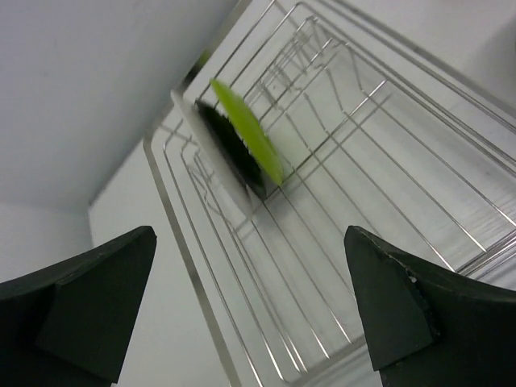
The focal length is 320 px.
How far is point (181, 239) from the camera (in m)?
0.524
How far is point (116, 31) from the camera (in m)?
0.590
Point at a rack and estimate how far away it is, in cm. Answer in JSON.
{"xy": [397, 160], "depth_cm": 33.3}
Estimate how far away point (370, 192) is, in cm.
34.3
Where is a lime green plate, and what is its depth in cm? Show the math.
Position in the image: (240, 116)
Endpoints: (218, 80), (282, 180)
Span in the image = √((282 - 218)² + (180 - 80)²) = 119 px
Actual span ≈ 12.8 cm
Distance = focal length × actual span / span in the image = 320 × 12.8 / 119 = 34.4 cm
